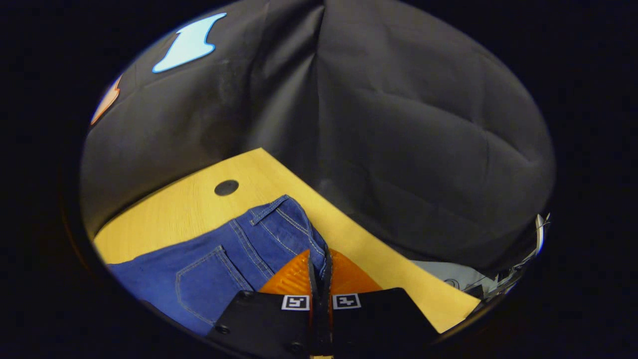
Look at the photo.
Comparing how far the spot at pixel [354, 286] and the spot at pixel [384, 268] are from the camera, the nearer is the spot at pixel [354, 286].
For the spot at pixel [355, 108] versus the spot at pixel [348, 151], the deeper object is the spot at pixel [348, 151].
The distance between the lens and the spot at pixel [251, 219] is 229 mm.
